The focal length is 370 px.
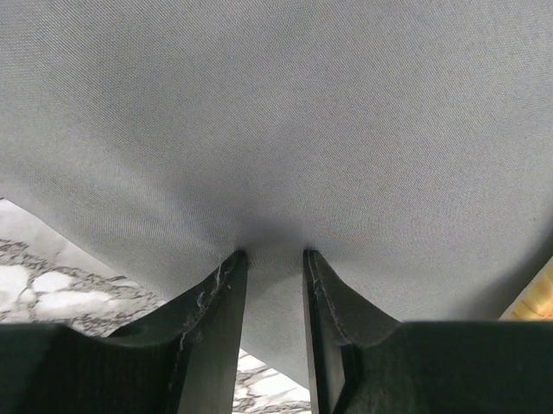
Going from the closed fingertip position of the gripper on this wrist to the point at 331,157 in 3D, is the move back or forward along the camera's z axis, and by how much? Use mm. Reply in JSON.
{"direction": "back", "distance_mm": 20}

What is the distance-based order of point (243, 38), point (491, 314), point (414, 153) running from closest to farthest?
point (243, 38) < point (414, 153) < point (491, 314)

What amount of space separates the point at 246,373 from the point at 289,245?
0.297 feet

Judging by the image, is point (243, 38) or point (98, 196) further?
point (98, 196)

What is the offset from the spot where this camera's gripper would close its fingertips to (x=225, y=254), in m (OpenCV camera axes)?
(-0.020, -0.001, 0.002)

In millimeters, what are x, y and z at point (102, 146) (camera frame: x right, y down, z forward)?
(-58, -20, 127)

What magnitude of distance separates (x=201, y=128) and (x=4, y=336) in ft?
0.32

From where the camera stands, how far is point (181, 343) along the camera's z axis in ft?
0.21

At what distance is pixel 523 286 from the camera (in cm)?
16.0

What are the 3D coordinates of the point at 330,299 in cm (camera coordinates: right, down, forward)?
(1.3, 2.3, 9.2)

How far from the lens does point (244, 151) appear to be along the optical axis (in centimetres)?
12.8

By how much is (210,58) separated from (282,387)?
6.84 inches

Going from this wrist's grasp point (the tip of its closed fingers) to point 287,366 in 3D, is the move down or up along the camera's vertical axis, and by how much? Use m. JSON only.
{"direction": "down", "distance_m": 0.060}

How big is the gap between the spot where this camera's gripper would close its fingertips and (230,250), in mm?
18

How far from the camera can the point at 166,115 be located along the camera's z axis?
122mm

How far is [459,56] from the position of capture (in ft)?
0.37

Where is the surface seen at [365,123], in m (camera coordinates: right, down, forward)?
(0.030, -0.028, 0.124)

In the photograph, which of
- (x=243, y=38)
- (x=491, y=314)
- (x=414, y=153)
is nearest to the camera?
(x=243, y=38)

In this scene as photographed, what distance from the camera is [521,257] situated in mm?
152

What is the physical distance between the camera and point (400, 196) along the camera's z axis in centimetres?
13.8

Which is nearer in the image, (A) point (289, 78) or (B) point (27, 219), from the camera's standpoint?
(A) point (289, 78)

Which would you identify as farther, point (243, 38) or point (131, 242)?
point (131, 242)

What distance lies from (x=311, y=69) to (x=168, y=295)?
111mm

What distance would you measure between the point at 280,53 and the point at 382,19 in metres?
0.03

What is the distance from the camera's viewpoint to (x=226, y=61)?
113 millimetres

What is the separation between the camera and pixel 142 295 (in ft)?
0.55

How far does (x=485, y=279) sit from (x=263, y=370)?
4.67 inches
